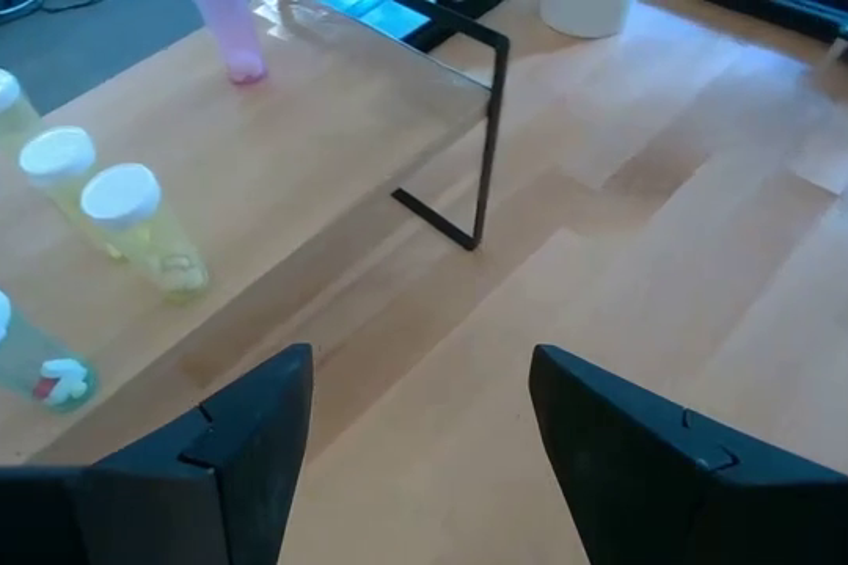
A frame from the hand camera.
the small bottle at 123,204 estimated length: 65 millimetres
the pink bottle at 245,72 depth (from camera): 304 millimetres
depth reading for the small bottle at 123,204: 180 millimetres
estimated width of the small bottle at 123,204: 25 millimetres
